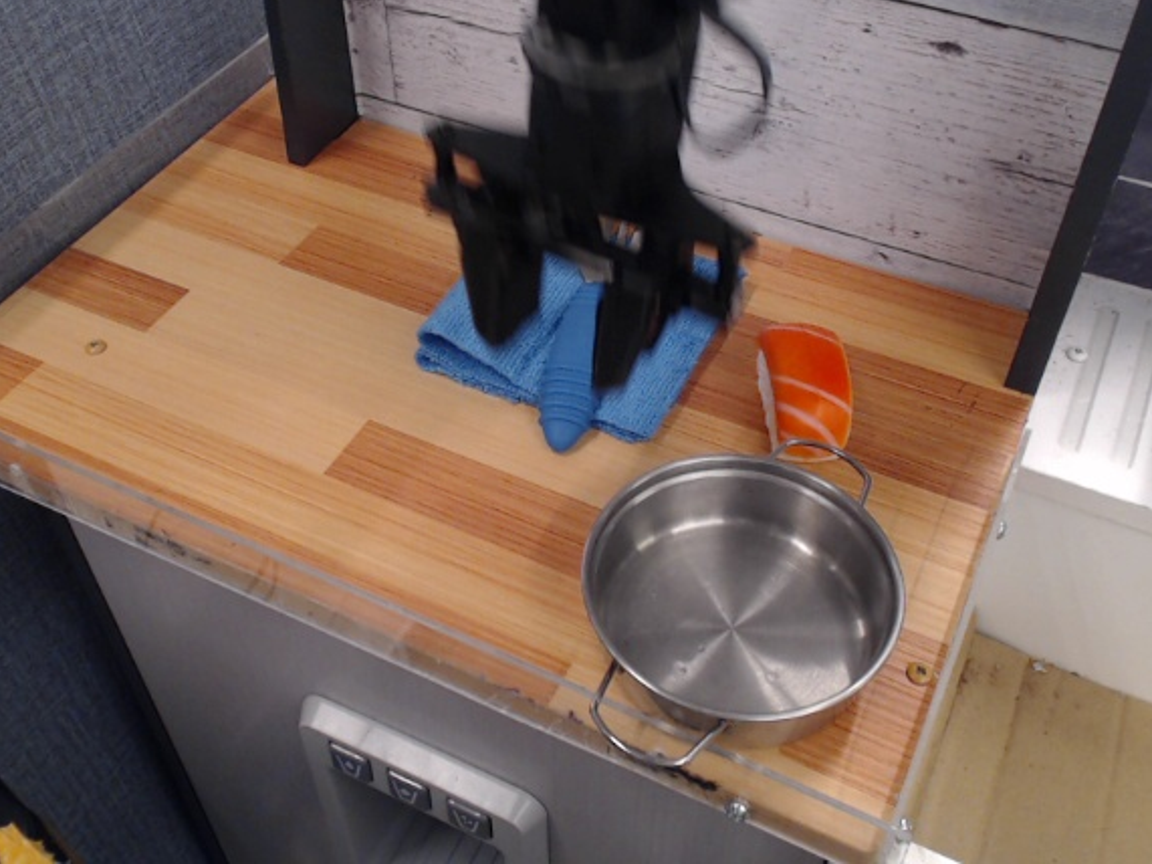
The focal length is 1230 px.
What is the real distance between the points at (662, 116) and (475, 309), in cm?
8.5
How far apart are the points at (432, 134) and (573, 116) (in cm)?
5.5
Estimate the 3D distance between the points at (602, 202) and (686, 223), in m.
0.024
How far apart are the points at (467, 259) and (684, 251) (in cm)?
6.7
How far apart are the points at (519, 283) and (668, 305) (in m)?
0.057
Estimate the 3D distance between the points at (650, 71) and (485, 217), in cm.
7.3
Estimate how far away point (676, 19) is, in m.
0.300
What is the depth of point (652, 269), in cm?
34.2
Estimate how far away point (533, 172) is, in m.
0.338
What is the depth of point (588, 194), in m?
0.333
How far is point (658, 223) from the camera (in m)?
0.334
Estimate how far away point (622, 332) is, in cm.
35.3
